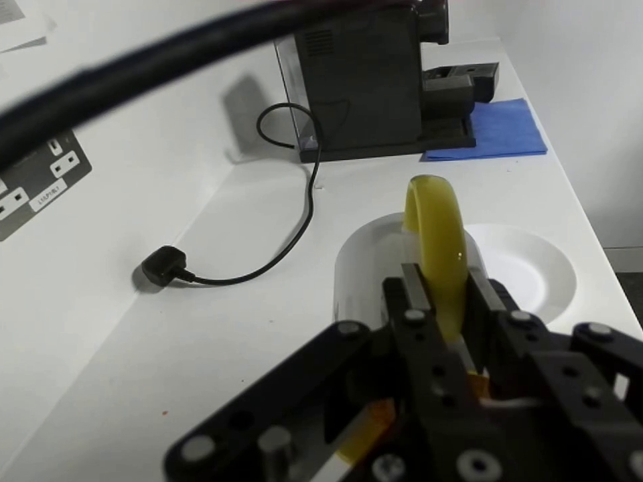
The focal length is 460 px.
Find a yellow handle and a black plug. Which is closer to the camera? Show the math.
Yellow handle: at (433, 215), depth ≈ 15.7 cm
Black plug: at (165, 265), depth ≈ 57.5 cm
Depths: 15.7 < 57.5
Closer: yellow handle
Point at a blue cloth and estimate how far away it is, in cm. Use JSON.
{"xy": [507, 134], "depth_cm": 80.4}
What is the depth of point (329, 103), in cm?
77.2
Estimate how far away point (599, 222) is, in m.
1.614
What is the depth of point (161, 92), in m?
0.679
